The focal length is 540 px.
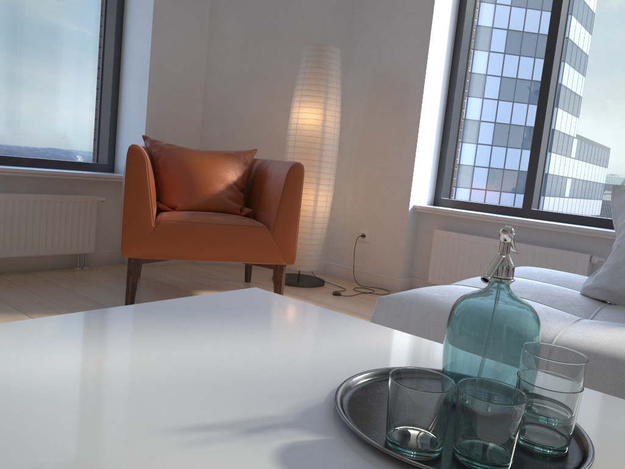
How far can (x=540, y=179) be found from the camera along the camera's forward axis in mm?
3480

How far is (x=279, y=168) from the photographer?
115 inches

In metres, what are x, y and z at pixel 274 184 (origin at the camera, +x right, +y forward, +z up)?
(-0.20, 2.86, 0.27)

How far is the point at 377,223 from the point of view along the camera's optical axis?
376 centimetres

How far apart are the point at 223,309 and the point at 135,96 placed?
111 inches

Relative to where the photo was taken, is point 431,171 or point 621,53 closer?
point 621,53

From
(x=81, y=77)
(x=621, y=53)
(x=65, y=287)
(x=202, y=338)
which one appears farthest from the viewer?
(x=81, y=77)

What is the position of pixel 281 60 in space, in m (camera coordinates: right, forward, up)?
(-0.22, 3.85, 1.24)

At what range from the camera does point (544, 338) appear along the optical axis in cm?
135

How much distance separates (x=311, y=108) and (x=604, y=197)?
73.6 inches

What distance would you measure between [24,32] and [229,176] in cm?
160

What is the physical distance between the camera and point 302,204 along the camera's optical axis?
3.47 m

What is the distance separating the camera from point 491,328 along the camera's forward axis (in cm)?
72

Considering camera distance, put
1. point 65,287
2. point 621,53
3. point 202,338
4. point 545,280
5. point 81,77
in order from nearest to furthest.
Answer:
1. point 202,338
2. point 545,280
3. point 65,287
4. point 621,53
5. point 81,77

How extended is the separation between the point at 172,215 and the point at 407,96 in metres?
1.79

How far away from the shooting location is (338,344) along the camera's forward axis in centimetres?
100

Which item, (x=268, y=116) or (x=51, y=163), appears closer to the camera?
(x=51, y=163)

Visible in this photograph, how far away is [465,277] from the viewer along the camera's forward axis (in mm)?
3413

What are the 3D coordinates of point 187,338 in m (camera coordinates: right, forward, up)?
(-0.22, 0.95, -0.18)

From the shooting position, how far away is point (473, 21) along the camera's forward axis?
12.4 ft

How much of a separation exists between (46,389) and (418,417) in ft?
1.54

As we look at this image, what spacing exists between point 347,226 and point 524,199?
47.5 inches

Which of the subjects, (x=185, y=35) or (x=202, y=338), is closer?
(x=202, y=338)
